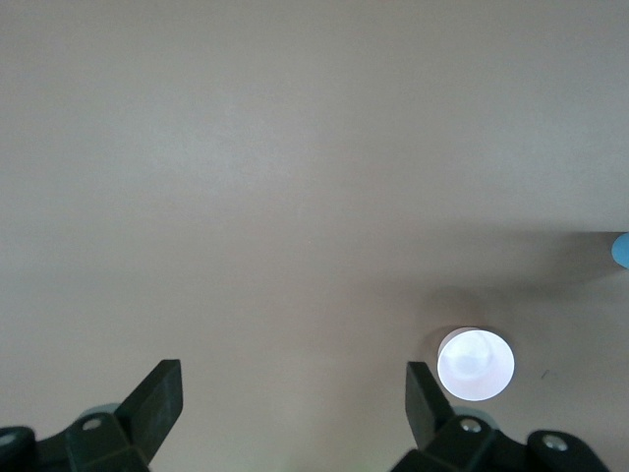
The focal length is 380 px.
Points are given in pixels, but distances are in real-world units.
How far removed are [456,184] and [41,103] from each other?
27.36 inches

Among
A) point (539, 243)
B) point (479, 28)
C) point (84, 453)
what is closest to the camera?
point (84, 453)

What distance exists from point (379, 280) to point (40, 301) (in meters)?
0.609

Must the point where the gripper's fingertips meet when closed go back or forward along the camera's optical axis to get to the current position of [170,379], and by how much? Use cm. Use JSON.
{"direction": "back", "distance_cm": 2.5}

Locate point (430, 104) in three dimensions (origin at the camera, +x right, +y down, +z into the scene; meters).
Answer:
(0.176, -0.210, 0.588)

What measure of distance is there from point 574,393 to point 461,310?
245 millimetres

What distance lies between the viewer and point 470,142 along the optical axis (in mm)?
593

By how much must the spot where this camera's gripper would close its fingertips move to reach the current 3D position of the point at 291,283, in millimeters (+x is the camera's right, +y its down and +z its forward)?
(-34, 11, 483)

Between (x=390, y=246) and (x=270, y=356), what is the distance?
0.284m

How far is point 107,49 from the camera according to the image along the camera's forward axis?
0.609m

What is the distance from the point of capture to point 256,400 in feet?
2.246

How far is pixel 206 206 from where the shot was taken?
637mm

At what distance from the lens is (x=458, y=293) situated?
63.1 centimetres

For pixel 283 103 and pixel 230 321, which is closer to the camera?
pixel 283 103

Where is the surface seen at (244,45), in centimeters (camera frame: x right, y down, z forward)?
(-11.5, -30.5, 59.4)

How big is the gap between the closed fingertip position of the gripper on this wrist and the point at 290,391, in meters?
0.555

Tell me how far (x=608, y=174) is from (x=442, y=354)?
38.1 centimetres

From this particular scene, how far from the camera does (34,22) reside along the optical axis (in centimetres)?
61.0

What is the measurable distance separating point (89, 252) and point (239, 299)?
0.277 metres

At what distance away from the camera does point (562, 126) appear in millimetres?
580

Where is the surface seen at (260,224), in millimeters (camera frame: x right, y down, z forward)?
(-94, -26, 635)

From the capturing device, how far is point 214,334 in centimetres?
67.1

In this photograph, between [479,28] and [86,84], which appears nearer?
[479,28]

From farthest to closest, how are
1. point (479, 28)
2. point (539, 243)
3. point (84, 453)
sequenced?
point (539, 243) > point (479, 28) > point (84, 453)

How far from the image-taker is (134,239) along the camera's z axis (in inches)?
25.77

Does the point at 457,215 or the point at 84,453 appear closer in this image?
the point at 84,453

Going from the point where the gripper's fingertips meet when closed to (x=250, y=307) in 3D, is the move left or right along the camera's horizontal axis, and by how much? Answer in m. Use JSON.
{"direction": "left", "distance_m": 0.106}
